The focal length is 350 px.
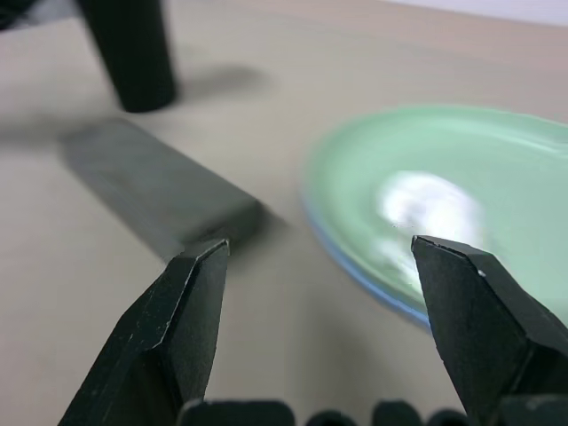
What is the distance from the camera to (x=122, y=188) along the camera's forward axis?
0.635 ft

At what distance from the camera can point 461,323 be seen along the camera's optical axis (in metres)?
0.077

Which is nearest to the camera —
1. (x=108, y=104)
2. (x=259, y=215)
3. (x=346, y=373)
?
(x=346, y=373)

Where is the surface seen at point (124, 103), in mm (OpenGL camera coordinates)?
(-137, 97, -306)

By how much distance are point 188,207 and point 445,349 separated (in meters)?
0.131

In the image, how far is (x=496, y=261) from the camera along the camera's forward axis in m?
0.075

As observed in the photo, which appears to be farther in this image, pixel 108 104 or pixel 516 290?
pixel 108 104

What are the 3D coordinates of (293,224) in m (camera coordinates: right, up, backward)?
(0.008, -0.006, -0.191)

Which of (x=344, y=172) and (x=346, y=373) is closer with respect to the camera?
(x=346, y=373)

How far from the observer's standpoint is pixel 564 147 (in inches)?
9.07

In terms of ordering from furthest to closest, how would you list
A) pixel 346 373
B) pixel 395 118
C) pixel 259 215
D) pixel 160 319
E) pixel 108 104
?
pixel 108 104, pixel 395 118, pixel 259 215, pixel 346 373, pixel 160 319

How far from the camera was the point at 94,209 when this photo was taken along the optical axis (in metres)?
0.216

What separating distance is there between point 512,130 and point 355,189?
134 mm

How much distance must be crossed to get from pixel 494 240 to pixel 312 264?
9.4 centimetres

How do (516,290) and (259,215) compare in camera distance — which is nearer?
(516,290)

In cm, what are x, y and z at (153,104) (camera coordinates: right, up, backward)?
(-11.1, 9.7, -30.8)

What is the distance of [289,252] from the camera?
178 millimetres

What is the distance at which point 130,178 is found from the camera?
0.200 metres

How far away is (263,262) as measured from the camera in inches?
6.91

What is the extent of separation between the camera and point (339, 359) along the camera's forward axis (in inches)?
5.14

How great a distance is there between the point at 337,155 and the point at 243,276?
10.4 centimetres

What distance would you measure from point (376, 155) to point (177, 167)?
0.417 feet

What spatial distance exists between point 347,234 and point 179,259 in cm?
11.5
